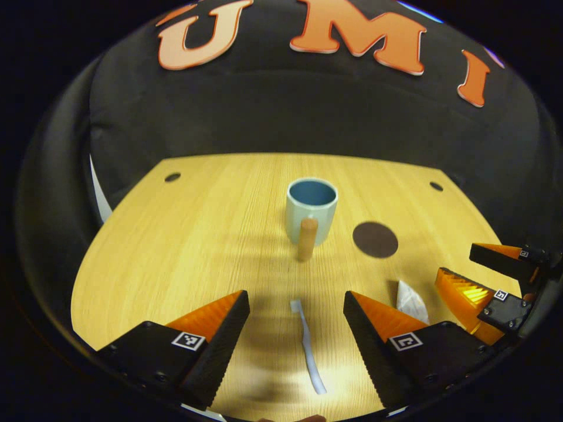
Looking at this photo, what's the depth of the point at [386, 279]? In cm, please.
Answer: About 23 centimetres.
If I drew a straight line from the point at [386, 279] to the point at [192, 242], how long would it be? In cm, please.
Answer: Roughly 32 centimetres.
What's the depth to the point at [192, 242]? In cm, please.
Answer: It's roughly 29 centimetres from the lens.
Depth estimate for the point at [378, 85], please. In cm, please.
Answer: Around 35 centimetres.
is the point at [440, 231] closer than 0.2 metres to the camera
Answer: No
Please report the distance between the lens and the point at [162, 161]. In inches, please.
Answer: The depth is 22 inches.
